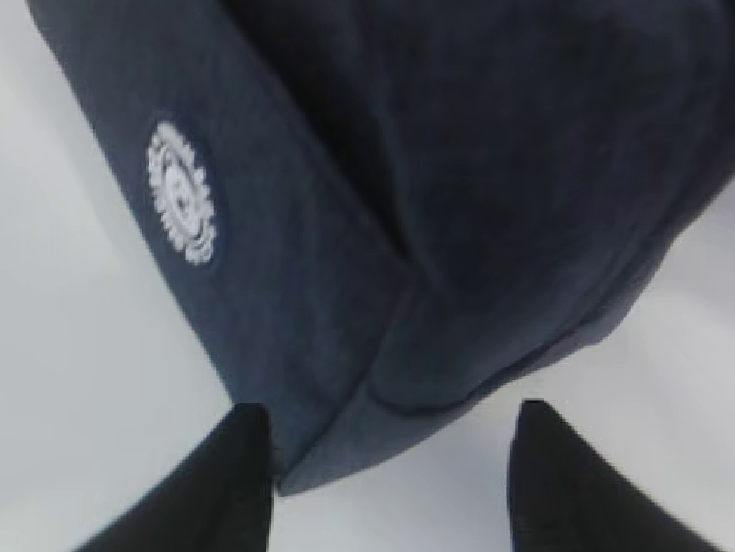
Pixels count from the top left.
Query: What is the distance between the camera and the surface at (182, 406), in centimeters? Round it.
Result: 27
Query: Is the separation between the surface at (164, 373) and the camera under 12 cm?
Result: no
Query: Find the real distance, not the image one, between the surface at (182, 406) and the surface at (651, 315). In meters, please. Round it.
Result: 0.18
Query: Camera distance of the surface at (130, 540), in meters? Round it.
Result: 0.08
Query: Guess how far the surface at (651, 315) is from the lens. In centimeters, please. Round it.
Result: 28
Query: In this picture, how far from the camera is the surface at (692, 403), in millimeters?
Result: 273
